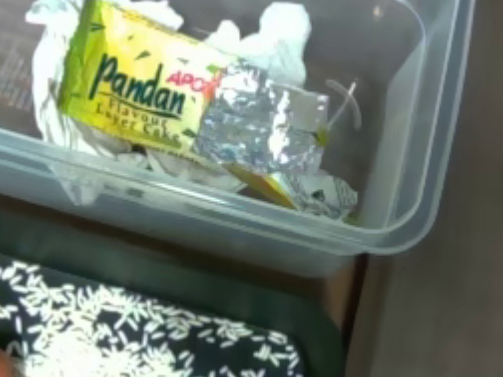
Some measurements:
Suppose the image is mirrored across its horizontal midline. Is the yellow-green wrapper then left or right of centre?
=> left
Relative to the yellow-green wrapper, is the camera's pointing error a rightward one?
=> yes
